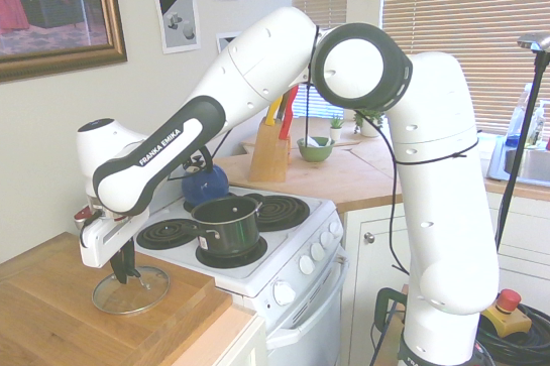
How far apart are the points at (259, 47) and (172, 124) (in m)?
0.164
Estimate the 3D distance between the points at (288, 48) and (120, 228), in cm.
47.5
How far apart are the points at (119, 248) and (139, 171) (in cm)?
26.4
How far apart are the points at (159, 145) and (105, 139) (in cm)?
15.7
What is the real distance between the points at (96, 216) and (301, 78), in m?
0.441
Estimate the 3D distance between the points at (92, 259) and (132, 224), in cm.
12.9
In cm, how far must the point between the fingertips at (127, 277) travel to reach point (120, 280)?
2.0
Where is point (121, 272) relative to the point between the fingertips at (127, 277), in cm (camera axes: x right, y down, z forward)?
-0.4, -1.8, -3.7
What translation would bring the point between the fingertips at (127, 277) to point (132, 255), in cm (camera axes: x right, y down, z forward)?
1.4, -5.0, -1.1
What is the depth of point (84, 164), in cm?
73.3
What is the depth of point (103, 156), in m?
0.722
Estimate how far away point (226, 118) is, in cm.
60.2
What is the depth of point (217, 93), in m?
0.593
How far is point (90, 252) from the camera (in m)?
0.748
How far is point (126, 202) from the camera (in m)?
0.643
